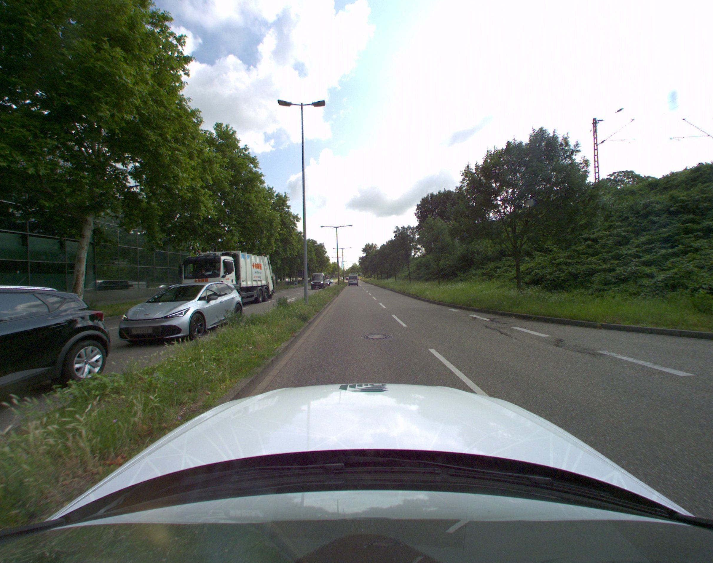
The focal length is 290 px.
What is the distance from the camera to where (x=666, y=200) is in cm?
1576

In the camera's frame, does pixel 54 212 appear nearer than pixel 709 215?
No

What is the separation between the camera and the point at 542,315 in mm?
10323

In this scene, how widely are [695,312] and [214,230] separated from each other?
98.2ft

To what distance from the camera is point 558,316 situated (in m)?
9.82

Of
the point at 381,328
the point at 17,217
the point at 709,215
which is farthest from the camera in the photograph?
the point at 17,217

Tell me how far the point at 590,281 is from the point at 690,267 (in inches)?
126

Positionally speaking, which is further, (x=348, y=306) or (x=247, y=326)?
(x=348, y=306)

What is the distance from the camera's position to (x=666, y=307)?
30.4 ft

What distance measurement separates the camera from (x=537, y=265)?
62.4 feet

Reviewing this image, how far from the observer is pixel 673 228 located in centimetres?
1430

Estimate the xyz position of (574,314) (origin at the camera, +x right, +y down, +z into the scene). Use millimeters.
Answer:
(7349, 1084, 9625)

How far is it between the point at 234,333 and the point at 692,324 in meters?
11.7

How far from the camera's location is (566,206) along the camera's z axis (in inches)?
540

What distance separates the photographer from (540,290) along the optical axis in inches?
627

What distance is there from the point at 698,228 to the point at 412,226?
1341 inches

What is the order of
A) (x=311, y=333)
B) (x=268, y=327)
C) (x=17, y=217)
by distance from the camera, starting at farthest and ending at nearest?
(x=17, y=217), (x=311, y=333), (x=268, y=327)

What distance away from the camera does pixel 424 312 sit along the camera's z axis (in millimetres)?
12830

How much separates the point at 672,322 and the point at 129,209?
23.7 m

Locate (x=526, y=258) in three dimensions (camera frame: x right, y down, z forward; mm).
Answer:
(14261, -1909, 23968)

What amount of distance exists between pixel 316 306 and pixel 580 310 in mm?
9636

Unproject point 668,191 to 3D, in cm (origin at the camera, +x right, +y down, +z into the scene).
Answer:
(1921, -545, 1736)

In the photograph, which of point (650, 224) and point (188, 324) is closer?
point (188, 324)
